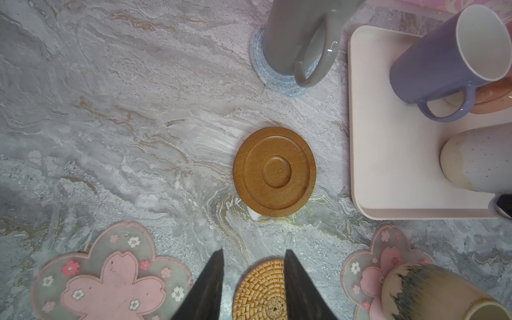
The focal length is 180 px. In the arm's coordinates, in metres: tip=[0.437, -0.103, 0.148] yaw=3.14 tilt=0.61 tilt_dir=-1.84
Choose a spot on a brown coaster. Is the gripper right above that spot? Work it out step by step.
Brown coaster: pixel (274, 171)
Where the gripper would land: (232, 213)
Error right in the picture ≈ 0.052 m
Error up in the picture ≈ 0.049 m
Picture right, in the arm's axes = (cos(yaw), sin(yaw)) = (cos(3.14), sin(3.14)) = (-1.000, 0.002)
Picture up, in the arm's axes = (-sin(yaw), cos(yaw)) = (-0.002, -1.000)
Move = error right × picture right + error up × picture up = 0.052 × (-1.000, 0.002) + 0.049 × (-0.002, -1.000) = (-0.052, -0.049) m
Target = tip + move = (0.437, -0.103) + (-0.052, -0.049) = (0.385, -0.152) m
Distance to move = √((-0.052)² + (-0.049)²) = 0.071 m
Lined up (within 0.02 m)? 0.071 ≥ 0.02, so no
